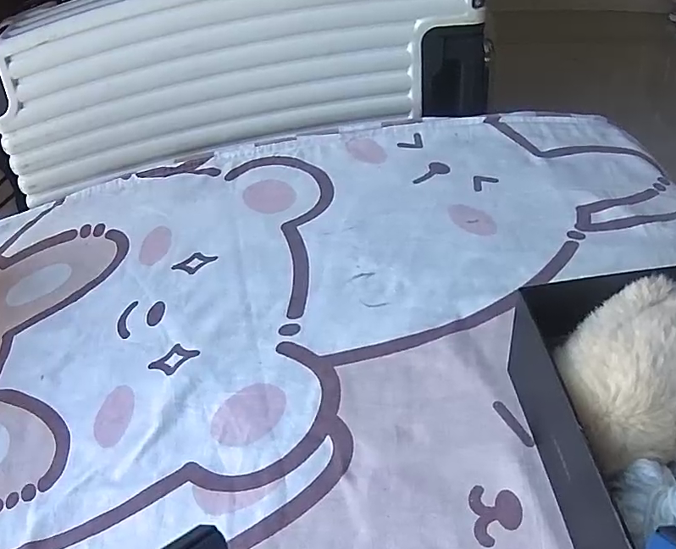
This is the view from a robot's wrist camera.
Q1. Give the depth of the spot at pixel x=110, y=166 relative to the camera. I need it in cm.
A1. 61.3 centimeters

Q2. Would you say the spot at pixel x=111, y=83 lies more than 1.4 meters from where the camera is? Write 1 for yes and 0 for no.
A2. 0

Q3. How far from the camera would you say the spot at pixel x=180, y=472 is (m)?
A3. 0.357 meters

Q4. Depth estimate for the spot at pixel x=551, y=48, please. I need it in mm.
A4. 1224 millimeters

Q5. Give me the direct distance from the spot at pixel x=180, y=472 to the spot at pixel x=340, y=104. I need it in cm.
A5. 39.1 centimeters

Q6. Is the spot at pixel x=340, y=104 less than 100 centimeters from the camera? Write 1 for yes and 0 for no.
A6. 1

